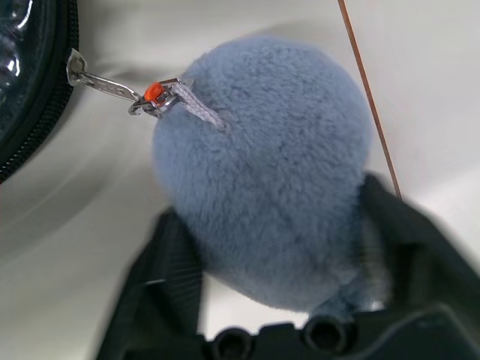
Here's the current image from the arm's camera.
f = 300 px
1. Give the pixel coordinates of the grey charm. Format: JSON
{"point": [262, 172]}
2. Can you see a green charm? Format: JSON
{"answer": false}
